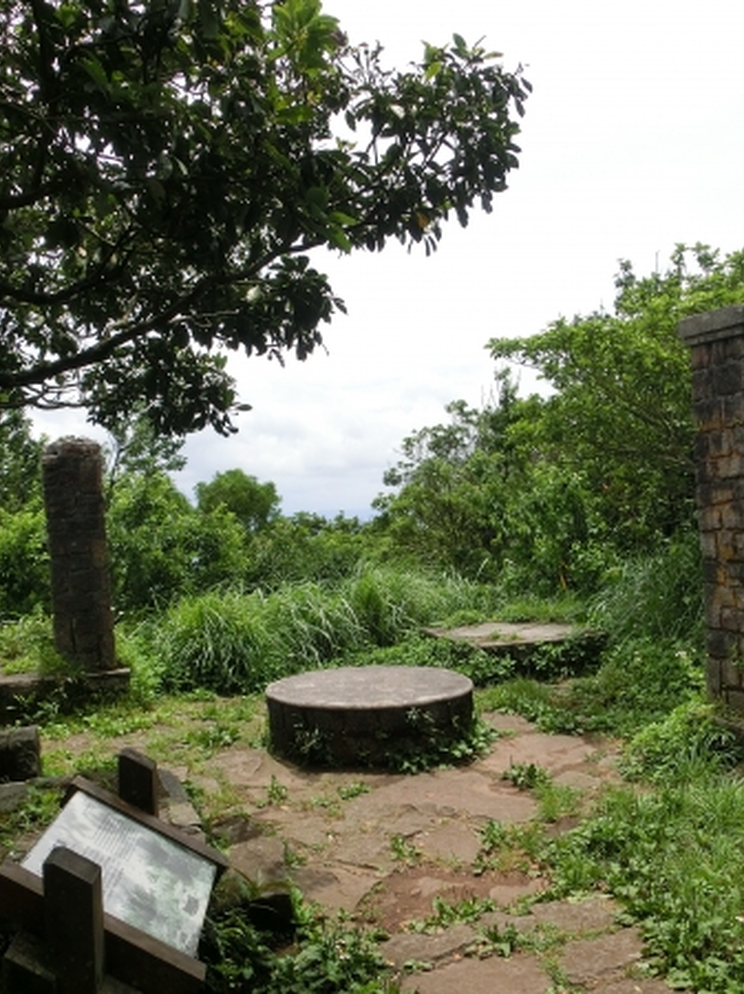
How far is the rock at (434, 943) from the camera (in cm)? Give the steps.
Endpoints: (381, 954), (477, 938)
Actual size ~ 34.6 cm
Apparent size = sqrt((477 - 381)**2 + (954 - 938)**2) = 97 px
Focal length ~ 880 px
Distance from the camera = focal length * actual size / apparent size = 880 * 34.6 / 97 = 313.9 cm
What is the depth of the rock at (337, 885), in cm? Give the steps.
Endpoints: (294, 878), (381, 878)
Actual size ~ 37.4 cm
Apparent size = 381 - 294 = 87 px
Distance from the camera = focal length * actual size / apparent size = 880 * 37.4 / 87 = 378.3 cm
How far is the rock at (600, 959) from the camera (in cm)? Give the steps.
Endpoints: (558, 968), (642, 947)
Actual size ~ 28.5 cm
Apparent size = sqrt((642 - 558)**2 + (968 - 947)**2) = 87 px
Distance from the camera = focal length * actual size / apparent size = 880 * 28.5 / 87 = 288.3 cm
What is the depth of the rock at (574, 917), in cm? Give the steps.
Endpoints: (534, 922), (617, 910)
Actual size ~ 31.0 cm
Apparent size = sqrt((617 - 534)**2 + (922 - 910)**2) = 84 px
Distance from the camera = focal length * actual size / apparent size = 880 * 31.0 / 84 = 324.8 cm
